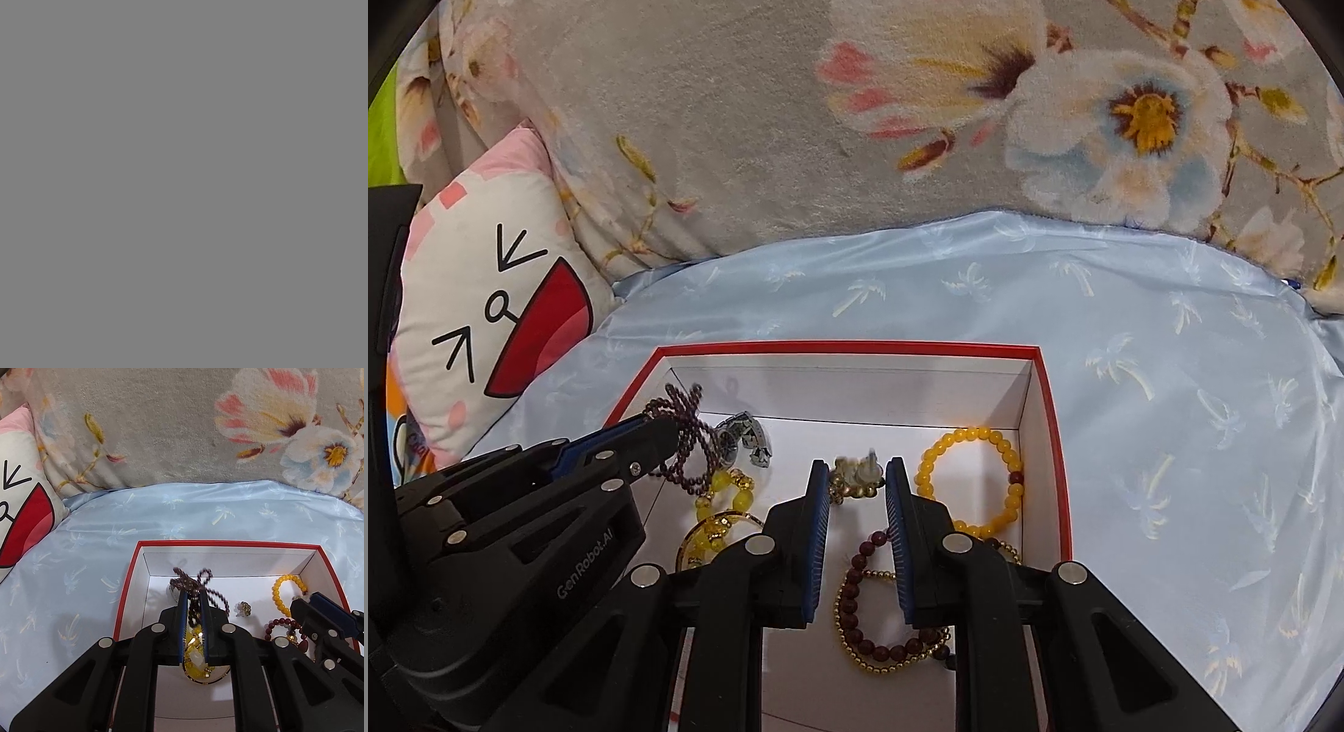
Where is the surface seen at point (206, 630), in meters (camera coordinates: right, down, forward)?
(0.012, 0.040, 0.078)

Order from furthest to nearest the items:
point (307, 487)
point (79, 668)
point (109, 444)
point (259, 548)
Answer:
point (307, 487) > point (109, 444) > point (259, 548) > point (79, 668)

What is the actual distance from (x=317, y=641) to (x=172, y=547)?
16.2cm

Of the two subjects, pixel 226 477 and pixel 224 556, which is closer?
pixel 224 556

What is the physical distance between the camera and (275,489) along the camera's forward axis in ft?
1.054

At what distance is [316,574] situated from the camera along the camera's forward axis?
0.175m

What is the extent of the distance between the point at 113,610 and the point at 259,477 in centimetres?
36.0

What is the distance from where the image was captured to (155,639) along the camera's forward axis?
73 mm

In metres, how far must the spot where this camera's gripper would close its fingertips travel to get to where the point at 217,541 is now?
0.077

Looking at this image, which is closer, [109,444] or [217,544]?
[217,544]

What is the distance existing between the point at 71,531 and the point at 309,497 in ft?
1.692

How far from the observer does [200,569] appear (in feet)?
0.705

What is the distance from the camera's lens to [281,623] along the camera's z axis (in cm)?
17.0

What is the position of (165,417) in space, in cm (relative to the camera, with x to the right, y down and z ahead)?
(-3.0, -22.0, 22.6)

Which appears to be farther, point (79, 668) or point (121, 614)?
point (121, 614)

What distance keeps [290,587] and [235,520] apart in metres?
0.139

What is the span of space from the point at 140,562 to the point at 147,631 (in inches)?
4.68

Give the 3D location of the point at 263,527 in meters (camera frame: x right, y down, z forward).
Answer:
(0.135, -0.037, 0.262)

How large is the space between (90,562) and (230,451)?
1.016 ft

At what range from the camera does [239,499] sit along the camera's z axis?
31.3 cm

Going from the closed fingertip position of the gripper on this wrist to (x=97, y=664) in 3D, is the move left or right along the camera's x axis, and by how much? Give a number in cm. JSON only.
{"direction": "left", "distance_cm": 4.4}

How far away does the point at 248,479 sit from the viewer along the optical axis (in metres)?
0.325

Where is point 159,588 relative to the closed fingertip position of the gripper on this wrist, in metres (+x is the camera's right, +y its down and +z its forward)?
(-0.036, 0.015, 0.087)

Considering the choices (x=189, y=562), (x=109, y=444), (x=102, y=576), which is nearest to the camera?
(x=189, y=562)

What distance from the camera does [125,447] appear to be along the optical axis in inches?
10.82

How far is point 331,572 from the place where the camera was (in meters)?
0.147

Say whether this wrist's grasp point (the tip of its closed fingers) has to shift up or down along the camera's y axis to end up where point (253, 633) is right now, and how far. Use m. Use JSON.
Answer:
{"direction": "down", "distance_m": 0.063}
